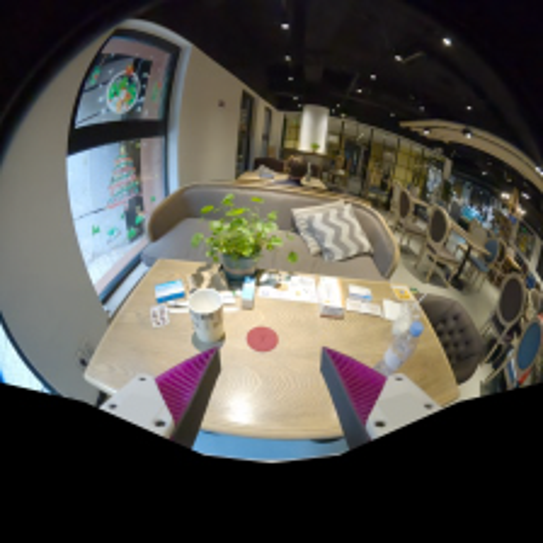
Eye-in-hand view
What is the depth value of the patterned cushion? Tell me briefly. About 145 cm from the camera.
Where in the image can you see the grey sofa? <304, 231>
Any pale wooden table in view? True or false? True.
Find the leafy green plant and give the pixel. <238, 236>
